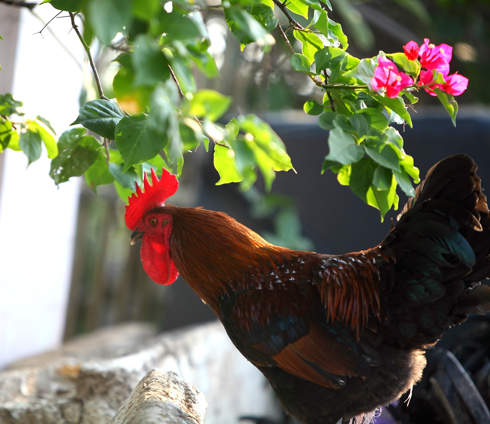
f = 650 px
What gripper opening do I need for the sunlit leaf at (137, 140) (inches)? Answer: About 2.1 inches.
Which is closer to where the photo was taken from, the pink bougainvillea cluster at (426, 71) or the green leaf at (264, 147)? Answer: The green leaf.
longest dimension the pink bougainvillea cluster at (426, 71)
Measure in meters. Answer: About 0.110 meters.
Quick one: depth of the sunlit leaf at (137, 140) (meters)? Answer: About 0.730 meters.
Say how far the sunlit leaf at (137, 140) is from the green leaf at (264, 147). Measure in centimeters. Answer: About 17.9 centimeters.
